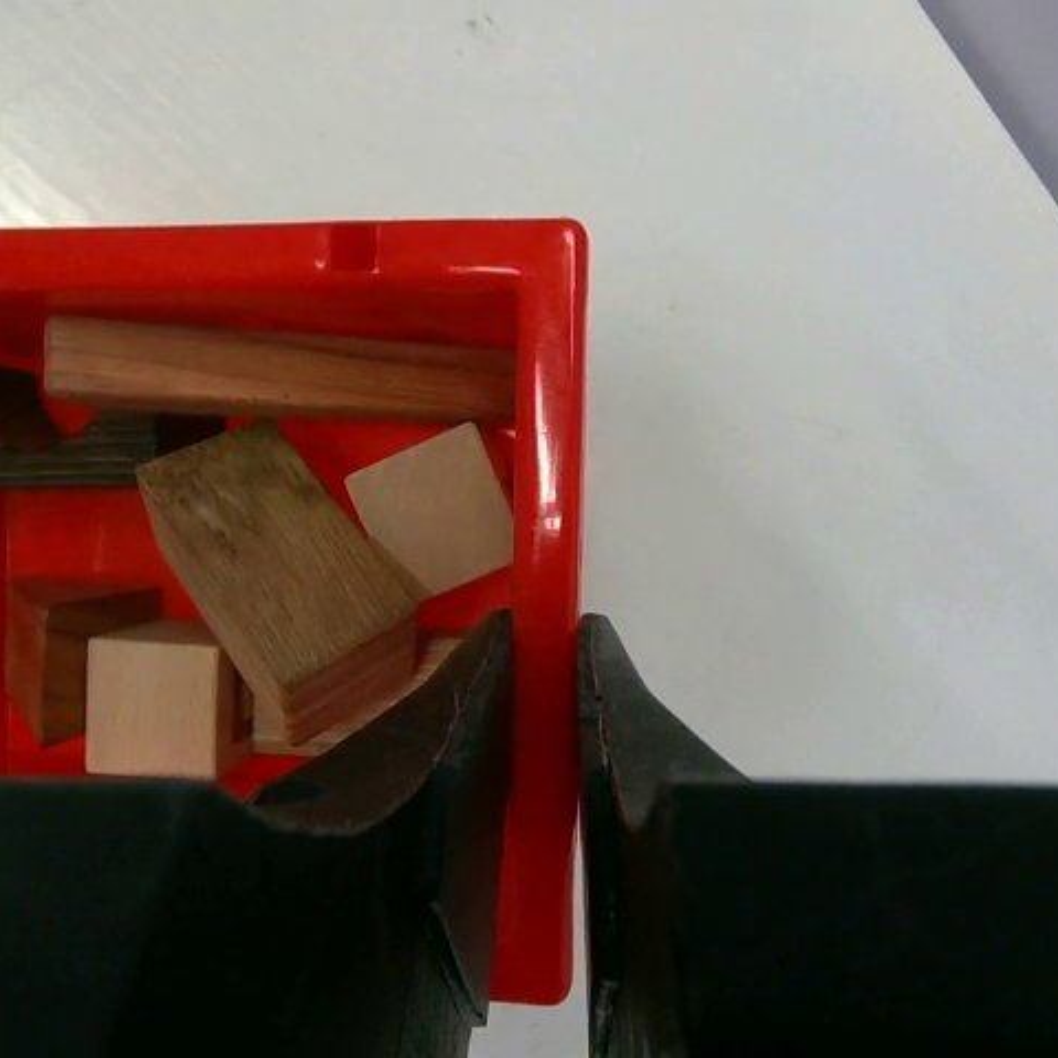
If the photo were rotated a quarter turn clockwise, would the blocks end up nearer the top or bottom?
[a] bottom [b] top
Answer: [b]
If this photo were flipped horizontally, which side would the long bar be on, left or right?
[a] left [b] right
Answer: [b]
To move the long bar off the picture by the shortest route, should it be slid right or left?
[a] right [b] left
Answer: [b]
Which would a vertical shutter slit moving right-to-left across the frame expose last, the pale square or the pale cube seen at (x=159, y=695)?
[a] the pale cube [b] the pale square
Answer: [a]
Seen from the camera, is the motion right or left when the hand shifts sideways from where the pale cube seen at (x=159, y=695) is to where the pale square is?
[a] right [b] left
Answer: [a]
